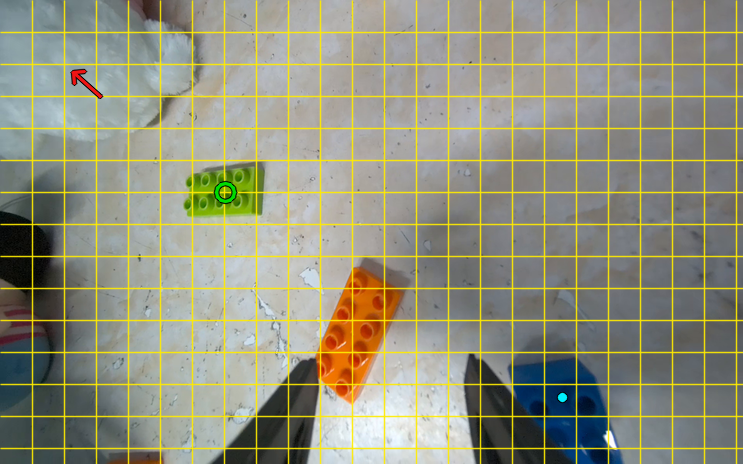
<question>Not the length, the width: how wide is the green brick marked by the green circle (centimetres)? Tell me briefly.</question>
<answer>I'd estimate 3.1 cm.</answer>
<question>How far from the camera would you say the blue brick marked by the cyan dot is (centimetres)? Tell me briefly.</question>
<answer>The camera is 10.4 cm from the blue brick marked by the cyan dot.</answer>
